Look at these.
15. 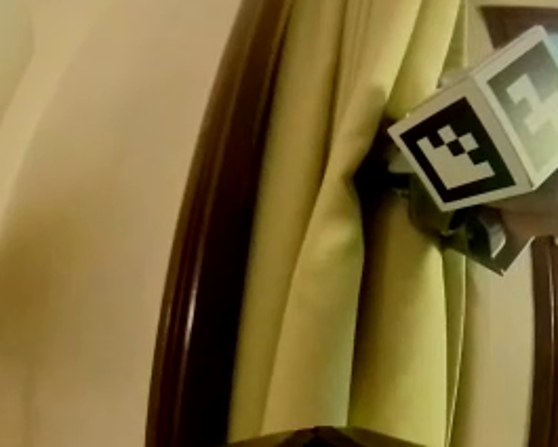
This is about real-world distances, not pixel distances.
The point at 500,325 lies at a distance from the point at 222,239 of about 41.2 cm.
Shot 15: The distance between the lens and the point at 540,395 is 33.5 cm.
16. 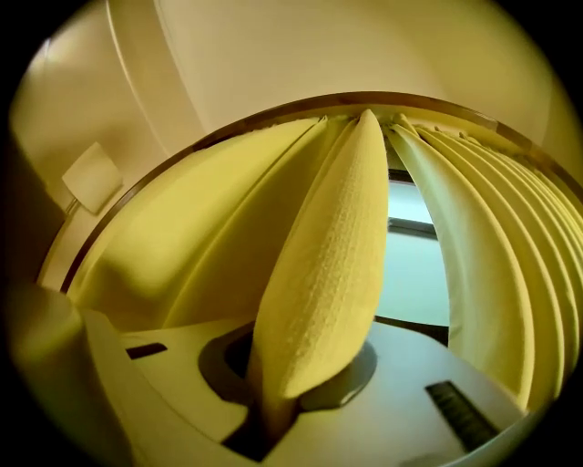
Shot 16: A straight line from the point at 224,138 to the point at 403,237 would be 109.9 cm long.
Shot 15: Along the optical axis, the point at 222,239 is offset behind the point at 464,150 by 14.4 cm.
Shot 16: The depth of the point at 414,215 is 29.1 cm.
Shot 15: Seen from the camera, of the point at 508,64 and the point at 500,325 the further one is the point at 500,325.
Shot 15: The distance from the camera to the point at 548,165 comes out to 13.2 cm.
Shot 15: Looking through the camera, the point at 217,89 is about 34.8 cm away.
